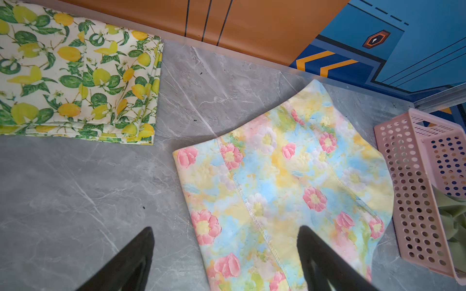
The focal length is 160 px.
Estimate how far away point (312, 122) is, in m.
0.375
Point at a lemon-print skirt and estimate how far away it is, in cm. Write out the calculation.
Position in the image: (75, 75)
Edge pixels: (73, 137), (82, 17)
Size in pixels = sqrt((82 - 73)^2 + (137 - 17)^2) = 120 px
Actual size: about 17.1 cm
Distance from the camera = focal length * actual size / size in pixels = 160 * 17.1 / 120 = 22.8 cm
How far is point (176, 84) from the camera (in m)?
0.302
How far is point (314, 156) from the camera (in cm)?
36.7
